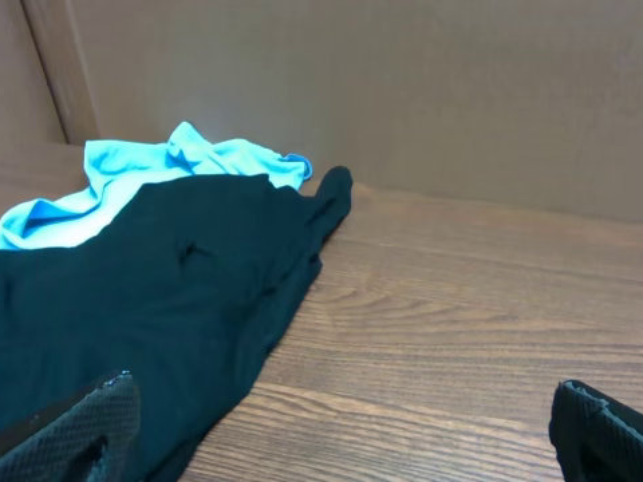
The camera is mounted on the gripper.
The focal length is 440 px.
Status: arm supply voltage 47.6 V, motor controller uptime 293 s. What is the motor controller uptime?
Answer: 293 s
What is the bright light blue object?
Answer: A piece of crumpled fabric
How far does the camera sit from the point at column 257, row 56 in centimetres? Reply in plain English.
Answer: Estimated at 55.5 cm.
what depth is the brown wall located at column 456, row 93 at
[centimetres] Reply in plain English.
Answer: Roughly 52.5 cm from the viewpoint.
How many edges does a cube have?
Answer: 12
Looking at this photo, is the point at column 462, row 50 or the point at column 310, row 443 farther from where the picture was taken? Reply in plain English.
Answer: The point at column 462, row 50 is further.
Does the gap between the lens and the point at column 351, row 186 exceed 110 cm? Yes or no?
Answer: no
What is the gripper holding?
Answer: Nothing
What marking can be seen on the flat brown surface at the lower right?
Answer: It has a streaky wood grain pattern.
